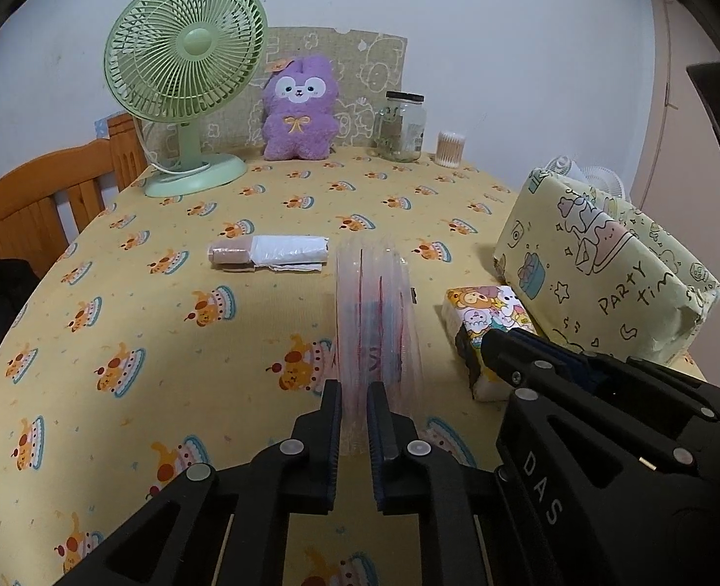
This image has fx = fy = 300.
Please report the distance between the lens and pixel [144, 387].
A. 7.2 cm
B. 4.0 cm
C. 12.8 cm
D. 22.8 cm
C
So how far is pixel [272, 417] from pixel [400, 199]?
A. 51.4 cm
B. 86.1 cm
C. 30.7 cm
C
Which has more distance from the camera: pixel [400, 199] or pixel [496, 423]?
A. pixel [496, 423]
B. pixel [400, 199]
B
